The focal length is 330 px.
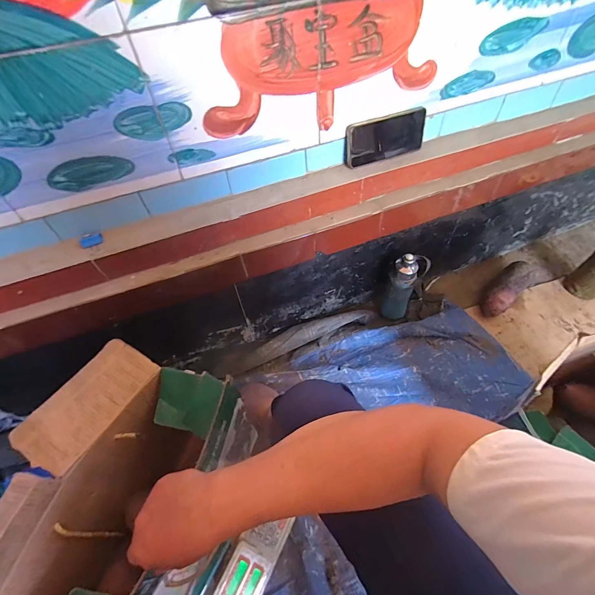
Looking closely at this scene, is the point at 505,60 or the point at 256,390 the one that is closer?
the point at 505,60

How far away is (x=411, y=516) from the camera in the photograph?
37.5 cm

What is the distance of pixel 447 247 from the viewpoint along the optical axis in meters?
0.91

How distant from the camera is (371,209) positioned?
65.6 cm

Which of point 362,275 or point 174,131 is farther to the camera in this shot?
point 362,275

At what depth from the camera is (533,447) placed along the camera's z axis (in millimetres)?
229

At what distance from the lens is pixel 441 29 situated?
500 millimetres

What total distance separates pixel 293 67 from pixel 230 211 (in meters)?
0.24

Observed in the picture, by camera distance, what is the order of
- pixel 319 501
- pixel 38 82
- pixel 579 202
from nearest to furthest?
pixel 319 501, pixel 38 82, pixel 579 202

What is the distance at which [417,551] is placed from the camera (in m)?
0.37

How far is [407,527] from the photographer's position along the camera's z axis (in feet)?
1.23

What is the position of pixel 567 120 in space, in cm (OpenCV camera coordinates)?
(55.8, -36.5, 67.7)

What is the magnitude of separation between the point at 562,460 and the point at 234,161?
1.801 ft

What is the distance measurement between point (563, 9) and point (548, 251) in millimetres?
697

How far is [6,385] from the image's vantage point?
29.43 inches

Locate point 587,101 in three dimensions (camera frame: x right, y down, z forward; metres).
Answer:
(0.595, -0.402, 0.672)

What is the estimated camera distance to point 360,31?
469 mm

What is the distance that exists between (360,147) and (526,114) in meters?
0.38

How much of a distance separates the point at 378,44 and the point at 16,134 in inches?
20.04

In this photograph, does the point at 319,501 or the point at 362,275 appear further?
the point at 362,275

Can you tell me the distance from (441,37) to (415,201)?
0.27 meters

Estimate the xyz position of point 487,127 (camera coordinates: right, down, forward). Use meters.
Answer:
(0.387, -0.346, 0.665)

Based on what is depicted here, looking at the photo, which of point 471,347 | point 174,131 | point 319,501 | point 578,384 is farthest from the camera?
point 471,347
